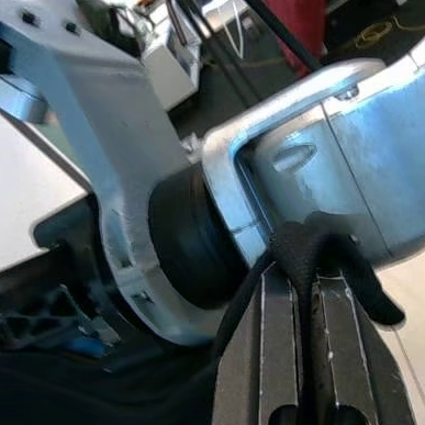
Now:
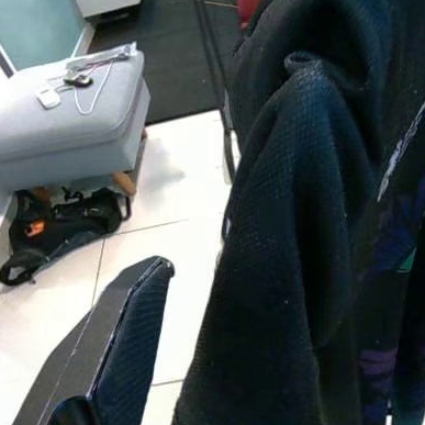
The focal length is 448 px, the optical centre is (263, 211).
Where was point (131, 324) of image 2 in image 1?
on the gripper
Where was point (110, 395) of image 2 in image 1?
on the gripper
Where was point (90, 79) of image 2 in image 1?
hidden
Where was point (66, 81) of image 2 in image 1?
hidden
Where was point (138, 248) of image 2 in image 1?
hidden
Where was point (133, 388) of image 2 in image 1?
on the gripper
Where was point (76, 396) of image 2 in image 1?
on the gripper
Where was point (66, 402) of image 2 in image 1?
on the gripper
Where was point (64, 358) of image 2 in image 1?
on the gripper
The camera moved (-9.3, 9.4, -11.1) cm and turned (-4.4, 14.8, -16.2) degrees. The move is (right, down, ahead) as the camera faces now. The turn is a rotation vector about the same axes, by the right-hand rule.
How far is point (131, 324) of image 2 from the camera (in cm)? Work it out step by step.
Match in image 1: it moves with the camera, so can't triangulate
Depth ≈ 8.3 cm
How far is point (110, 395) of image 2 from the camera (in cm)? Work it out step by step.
Match in image 1: it moves with the camera, so can't triangulate
Depth ≈ 7.2 cm
